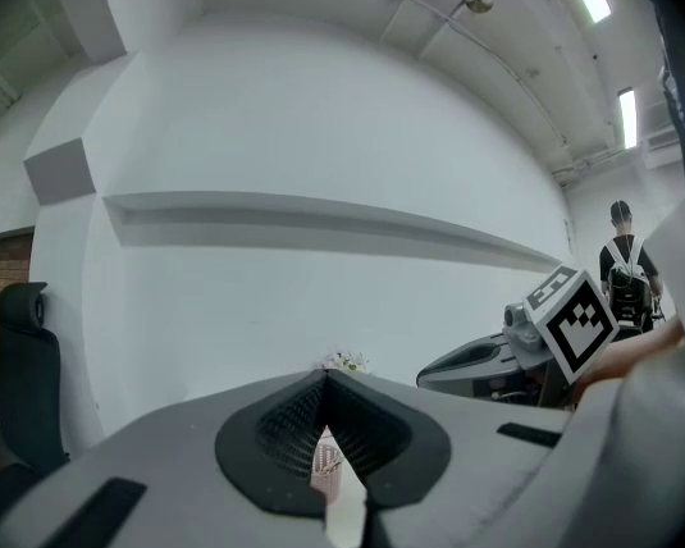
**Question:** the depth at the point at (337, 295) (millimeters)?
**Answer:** The camera is 774 mm from the point at (337, 295).

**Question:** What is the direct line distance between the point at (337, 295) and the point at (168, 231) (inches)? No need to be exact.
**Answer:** They're about 28 in apart.

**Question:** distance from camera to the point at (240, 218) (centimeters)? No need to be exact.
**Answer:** Somewhere near 66 cm.

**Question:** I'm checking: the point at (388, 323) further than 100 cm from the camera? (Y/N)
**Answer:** N.

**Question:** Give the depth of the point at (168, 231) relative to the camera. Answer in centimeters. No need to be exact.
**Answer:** I'd estimate 56 cm.

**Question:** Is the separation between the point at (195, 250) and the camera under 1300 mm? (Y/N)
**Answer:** Y.

